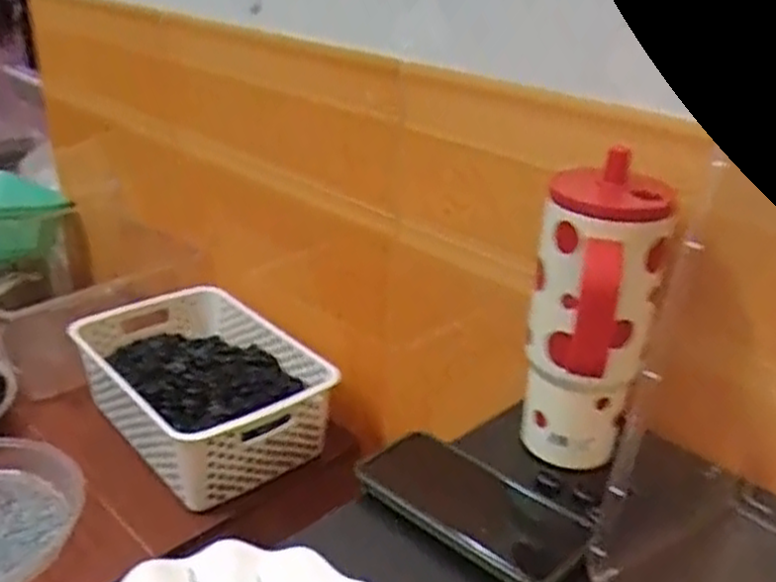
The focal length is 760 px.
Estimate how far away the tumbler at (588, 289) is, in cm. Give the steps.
Opposite edges: (627, 147), (549, 463)
Physical span ≈ 23.1 cm
Span in the image = sqrt((627 - 549)^2 + (463 - 147)^2) = 325 px
Depth = focal length * physical span / span in the image = 760 * 23.1 / 325 = 54.0 cm
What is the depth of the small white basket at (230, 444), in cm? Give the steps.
Opposite edges: (140, 457), (329, 361)
Physical span ≈ 25.9 cm
Span in the image = sqrt((329 - 140)^2 + (457 - 361)^2) = 212 px
Depth = focal length * physical span / span in the image = 760 * 25.9 / 212 = 92.8 cm
